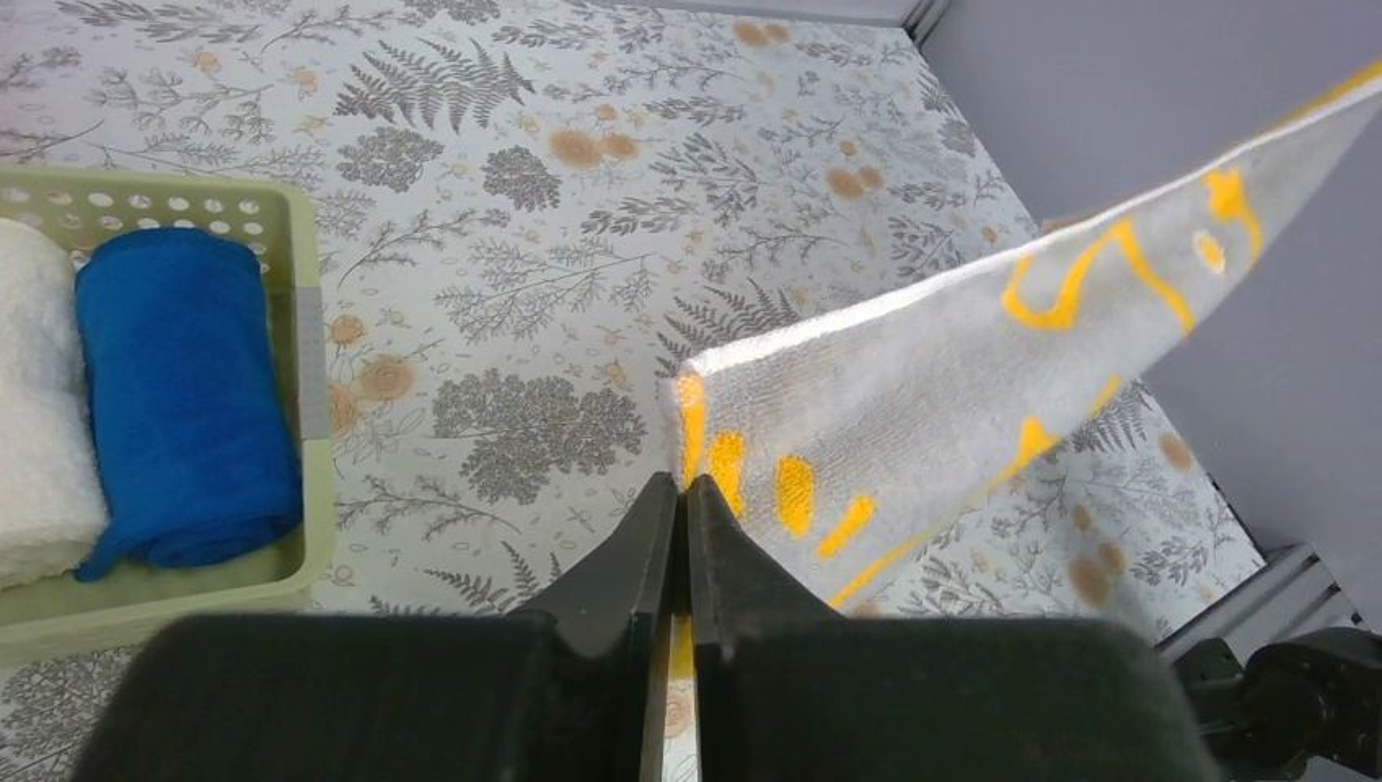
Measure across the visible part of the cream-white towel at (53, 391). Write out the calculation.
Real span ~ 15.3 cm
Endpoints: (53, 243), (53, 575)
Span in the image = 575 - 243 = 332 px
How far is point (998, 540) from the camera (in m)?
0.534
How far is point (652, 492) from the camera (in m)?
0.129
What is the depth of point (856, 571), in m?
0.192
